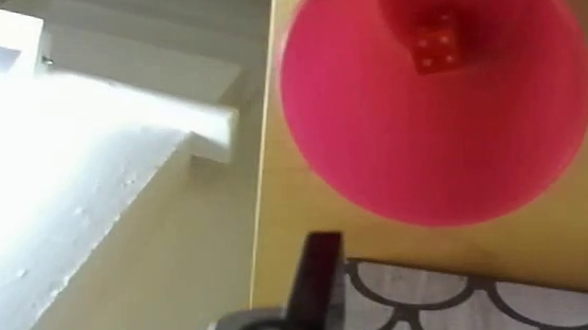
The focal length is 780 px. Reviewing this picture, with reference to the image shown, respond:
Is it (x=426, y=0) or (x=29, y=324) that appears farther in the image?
(x=29, y=324)

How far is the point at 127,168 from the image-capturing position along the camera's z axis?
0.575 meters

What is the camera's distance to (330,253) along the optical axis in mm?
146

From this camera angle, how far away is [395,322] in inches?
11.25

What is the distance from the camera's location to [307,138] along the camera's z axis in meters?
0.206

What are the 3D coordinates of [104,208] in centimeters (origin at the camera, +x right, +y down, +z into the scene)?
(-12.2, 2.9, 53.2)

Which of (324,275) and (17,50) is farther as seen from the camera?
(17,50)

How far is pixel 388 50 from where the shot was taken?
0.259 metres

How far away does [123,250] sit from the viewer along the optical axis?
54.1 centimetres

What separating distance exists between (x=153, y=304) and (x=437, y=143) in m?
0.361

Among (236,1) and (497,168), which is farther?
(236,1)

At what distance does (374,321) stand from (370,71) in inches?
3.86

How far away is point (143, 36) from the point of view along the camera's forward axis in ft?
2.932

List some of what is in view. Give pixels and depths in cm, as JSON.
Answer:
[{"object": "red die", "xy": [439, 47], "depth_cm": 24.9}]

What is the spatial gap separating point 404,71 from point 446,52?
0.62 inches

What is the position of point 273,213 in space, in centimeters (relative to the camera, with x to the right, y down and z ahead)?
(-0.8, 2.0, 31.9)

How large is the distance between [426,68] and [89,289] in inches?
12.41

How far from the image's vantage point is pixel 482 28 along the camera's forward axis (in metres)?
0.258
